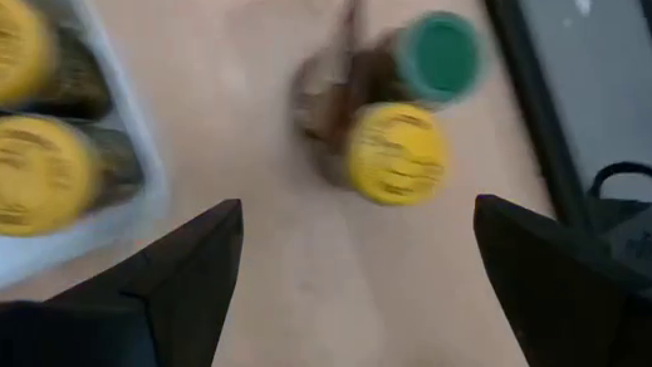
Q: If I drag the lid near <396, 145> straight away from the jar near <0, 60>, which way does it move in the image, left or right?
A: right
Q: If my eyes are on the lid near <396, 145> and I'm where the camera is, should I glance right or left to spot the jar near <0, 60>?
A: left
